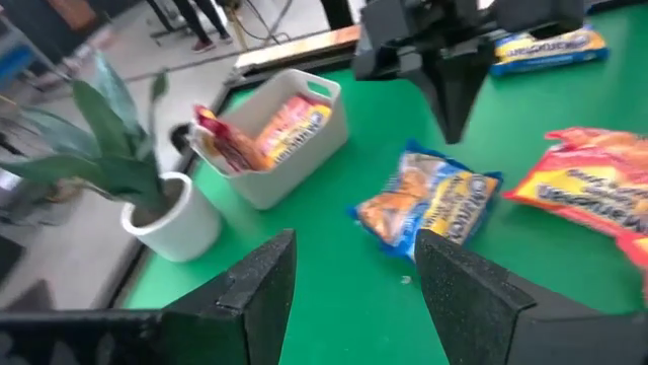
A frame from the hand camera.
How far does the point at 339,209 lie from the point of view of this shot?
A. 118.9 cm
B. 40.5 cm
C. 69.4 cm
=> B.
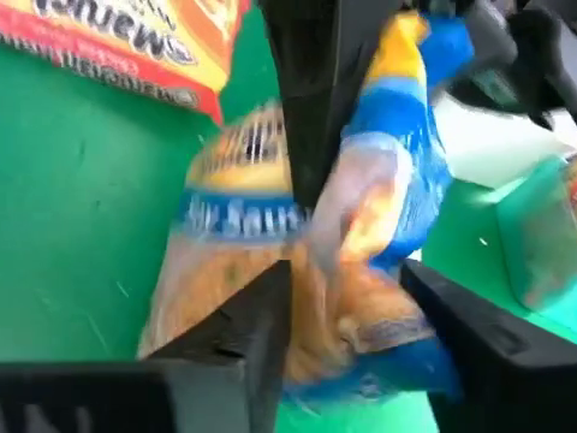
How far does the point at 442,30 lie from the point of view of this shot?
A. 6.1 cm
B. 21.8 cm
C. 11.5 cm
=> C.
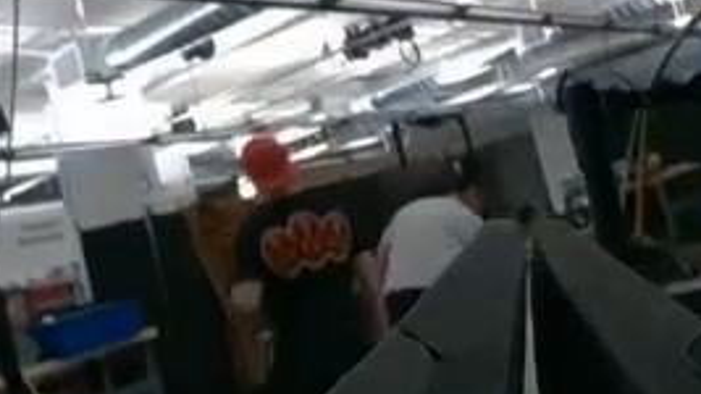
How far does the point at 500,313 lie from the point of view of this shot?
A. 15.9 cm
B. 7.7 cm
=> B.
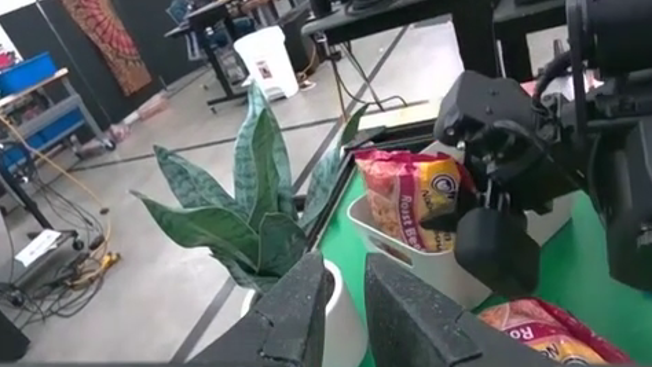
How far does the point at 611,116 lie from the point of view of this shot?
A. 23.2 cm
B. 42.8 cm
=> A.
